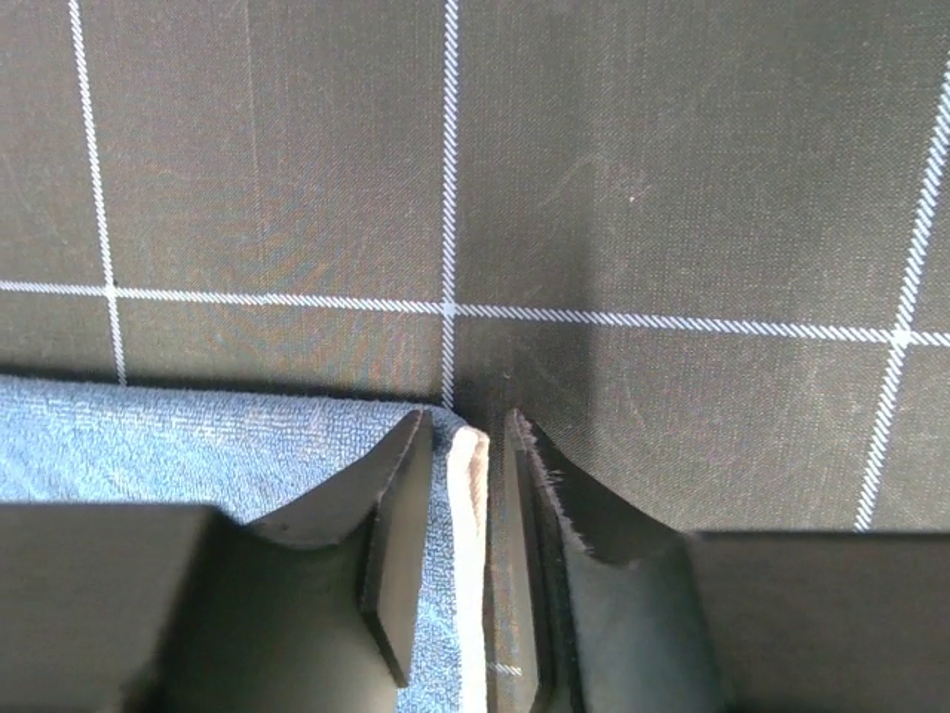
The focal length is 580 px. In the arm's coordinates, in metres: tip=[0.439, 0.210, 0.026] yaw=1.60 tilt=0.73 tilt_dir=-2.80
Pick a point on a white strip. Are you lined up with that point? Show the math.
White strip: pixel (100, 222)
Where the gripper would land if it went straight down: (466, 425)
Error right in the image ≈ -0.116 m
Error up in the image ≈ 0.051 m
Image right, in the arm's axes = (cos(yaw), sin(yaw)) = (cos(1.60), sin(1.60)) = (-0.029, 1.000)
Image up, in the arm's axes = (-sin(yaw), cos(yaw)) = (-1.000, -0.029)
Move = error right · image right + error up · image up = -0.116 · (-0.029, 1.000) + 0.051 · (-1.000, -0.029) = (-0.048, -0.117) m
Goal = tip + move = (0.439, 0.210) + (-0.048, -0.117) = (0.391, 0.093) m
Length of the move = √((-0.048)² + (-0.117)²) = 0.126 m
Lined up (within 0.02 m)? 0.126 ≥ 0.02, so no
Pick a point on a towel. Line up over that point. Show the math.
Towel: pixel (77, 441)
Where the gripper would land if it went straight down: (466, 425)
Error right in the image ≈ -0.121 m
Error up in the image ≈ -0.014 m
Image right, in the arm's axes = (cos(yaw), sin(yaw)) = (cos(1.60), sin(1.60)) = (-0.029, 1.000)
Image up, in the arm's axes = (-sin(yaw), cos(yaw)) = (-1.000, -0.029)
Move = error right · image right + error up · image up = -0.121 · (-0.029, 1.000) + (-0.014) · (-1.000, -0.029) = (0.018, -0.121) m
Goal = tip + move = (0.439, 0.210) + (0.018, -0.121) = (0.457, 0.089) m
Length of the move = √(0.018² + (-0.121)²) = 0.122 m
Lined up before the move (within 0.02 m)? 0.122 ≥ 0.02, so no
